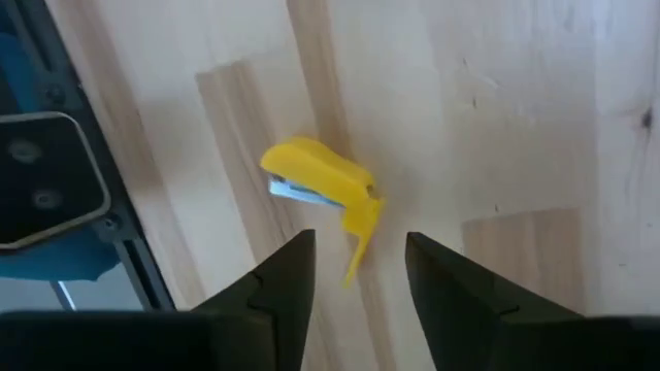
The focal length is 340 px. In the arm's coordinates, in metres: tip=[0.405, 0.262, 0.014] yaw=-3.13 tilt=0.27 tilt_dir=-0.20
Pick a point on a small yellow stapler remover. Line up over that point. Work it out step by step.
Small yellow stapler remover: pixel (321, 186)
Spot straight below the gripper: (368, 230)
Offset right in the picture ≈ -0.016 m
Offset up in the picture ≈ 0.017 m
Picture right, in the arm's axes = (cos(yaw), sin(yaw)) = (cos(-3.13), sin(-3.13)) = (-1.000, -0.012)
Picture up, in the arm's axes = (-sin(yaw), cos(yaw)) = (0.012, -1.000)
Move = offset right × picture right + offset up × picture up = -0.016 × (-1.000, -0.012) + 0.017 × (0.012, -1.000) = (0.016, -0.017) m
Target = tip + move = (0.405, 0.262) + (0.016, -0.017) = (0.421, 0.245) m
Length of the move = √(0.016² + (-0.017)²) = 0.023 m
Lined up to begin with (within 0.02 m)? 0.023 ≥ 0.02, so no
